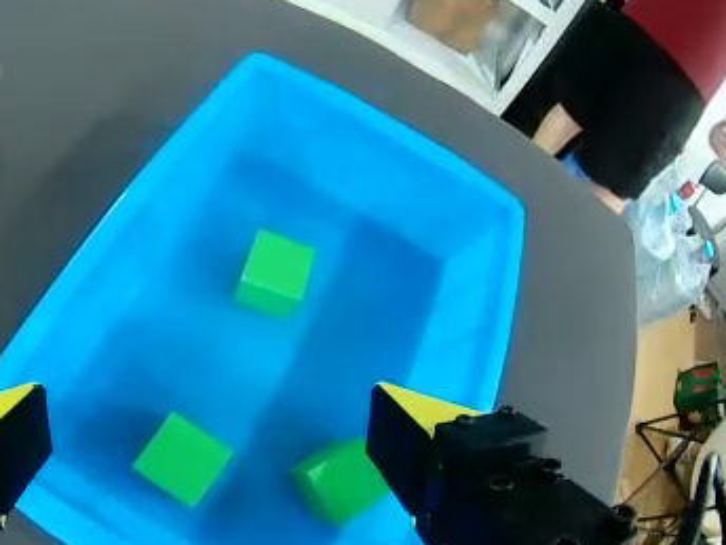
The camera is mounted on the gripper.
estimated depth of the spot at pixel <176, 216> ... 20.8 cm
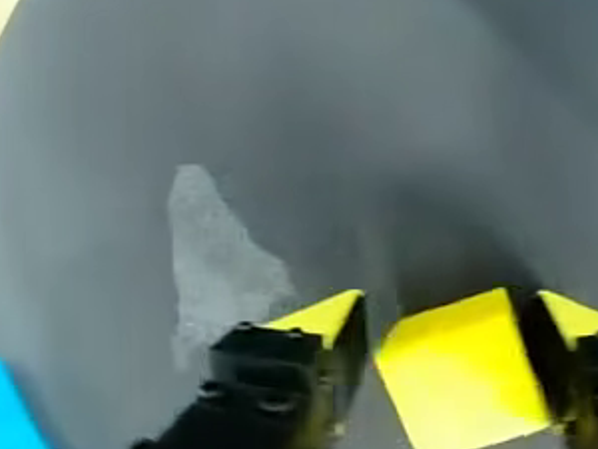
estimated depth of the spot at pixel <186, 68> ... 14.5 cm
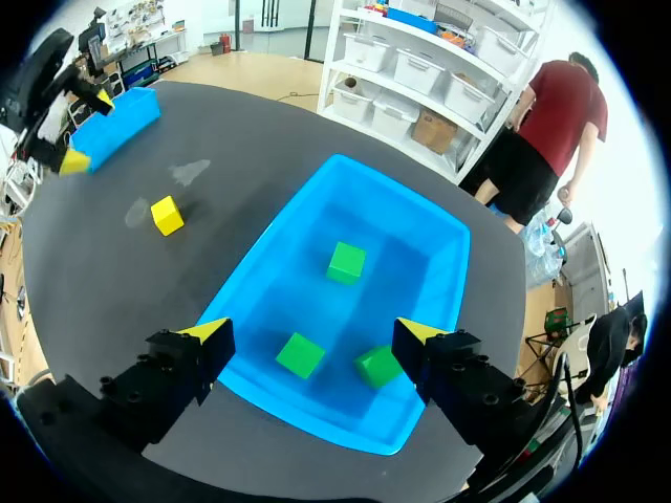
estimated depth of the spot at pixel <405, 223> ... 23.8 cm
